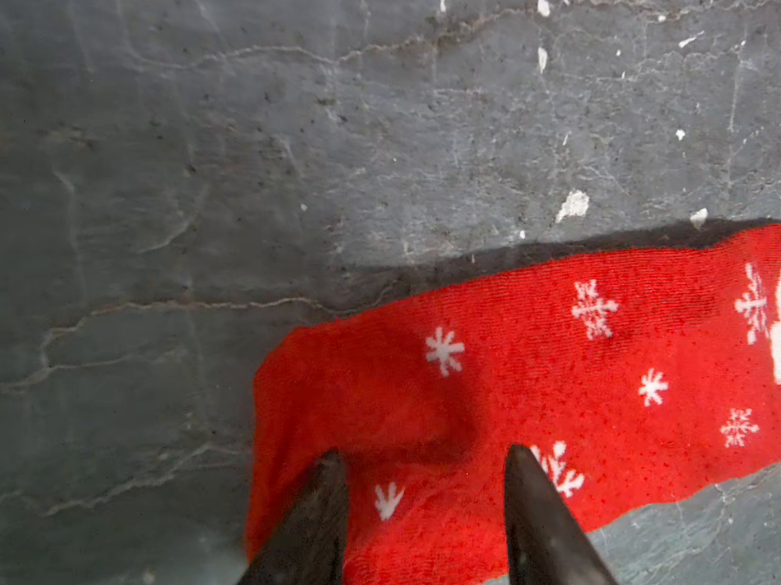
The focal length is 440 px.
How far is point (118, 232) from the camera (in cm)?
8.5
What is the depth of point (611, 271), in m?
0.122
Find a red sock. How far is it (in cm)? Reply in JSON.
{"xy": [650, 364], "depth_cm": 12.5}
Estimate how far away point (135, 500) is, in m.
0.091
